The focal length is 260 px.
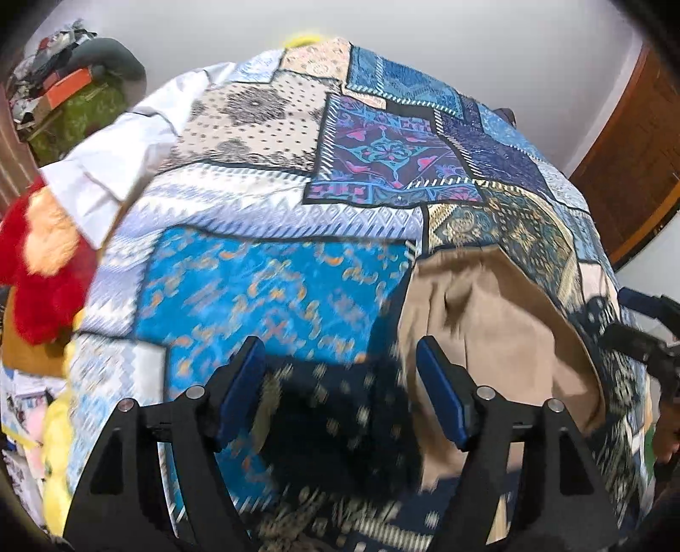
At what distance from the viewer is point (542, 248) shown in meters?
0.241

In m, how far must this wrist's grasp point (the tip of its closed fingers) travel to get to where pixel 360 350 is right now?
0.093

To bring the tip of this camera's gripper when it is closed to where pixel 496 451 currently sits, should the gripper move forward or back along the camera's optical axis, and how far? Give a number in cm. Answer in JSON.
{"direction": "back", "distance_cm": 8.3}

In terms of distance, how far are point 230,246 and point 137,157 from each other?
0.813 ft

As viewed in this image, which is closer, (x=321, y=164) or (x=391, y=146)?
(x=321, y=164)

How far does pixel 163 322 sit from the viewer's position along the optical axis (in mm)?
178

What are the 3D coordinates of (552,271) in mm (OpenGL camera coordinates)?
(248, 3, -233)

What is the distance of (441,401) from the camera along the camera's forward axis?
0.266 ft

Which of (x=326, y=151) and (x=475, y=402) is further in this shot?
(x=326, y=151)

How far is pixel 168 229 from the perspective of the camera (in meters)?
0.219

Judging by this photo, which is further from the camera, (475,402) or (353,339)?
(353,339)

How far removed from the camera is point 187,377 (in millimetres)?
170

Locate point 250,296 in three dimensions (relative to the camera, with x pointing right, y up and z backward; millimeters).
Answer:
(-83, -21, -229)

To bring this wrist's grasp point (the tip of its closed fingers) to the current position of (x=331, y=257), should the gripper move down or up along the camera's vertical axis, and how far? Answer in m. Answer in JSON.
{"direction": "up", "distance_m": 0.050}

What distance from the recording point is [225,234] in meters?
0.242

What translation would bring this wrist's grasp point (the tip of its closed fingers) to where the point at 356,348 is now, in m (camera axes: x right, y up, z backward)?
(0.014, -0.029, -0.087)

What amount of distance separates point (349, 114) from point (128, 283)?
397 millimetres

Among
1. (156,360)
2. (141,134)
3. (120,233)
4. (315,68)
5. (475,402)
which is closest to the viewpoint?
(475,402)

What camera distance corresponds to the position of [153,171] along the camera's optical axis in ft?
0.935

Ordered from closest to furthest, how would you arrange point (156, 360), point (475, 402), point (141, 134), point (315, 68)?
1. point (475, 402)
2. point (156, 360)
3. point (141, 134)
4. point (315, 68)

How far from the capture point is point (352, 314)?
23.4 cm

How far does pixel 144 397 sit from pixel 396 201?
29.6 centimetres

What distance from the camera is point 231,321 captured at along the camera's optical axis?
0.214m

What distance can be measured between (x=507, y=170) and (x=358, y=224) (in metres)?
0.260

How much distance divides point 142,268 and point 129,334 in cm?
6.4

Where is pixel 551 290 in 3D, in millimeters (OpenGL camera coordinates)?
(235, -18, -223)

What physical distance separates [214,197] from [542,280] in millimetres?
376
